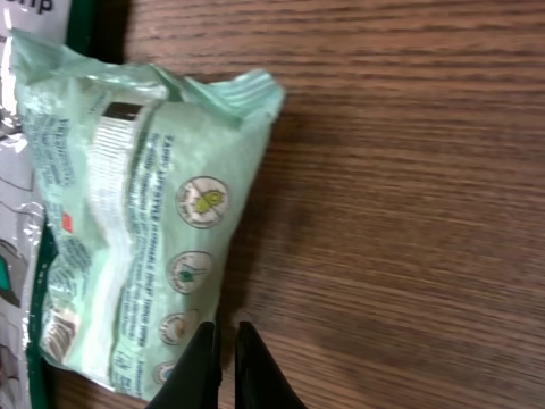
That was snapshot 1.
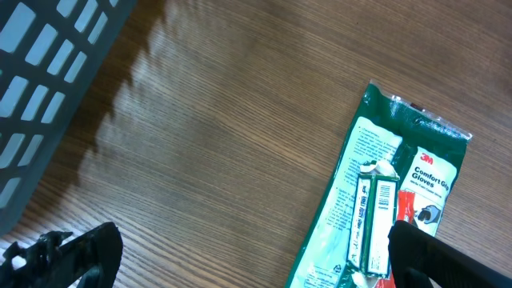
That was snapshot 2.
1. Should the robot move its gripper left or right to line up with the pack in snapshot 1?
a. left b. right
a. left
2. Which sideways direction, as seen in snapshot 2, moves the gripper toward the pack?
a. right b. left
a. right
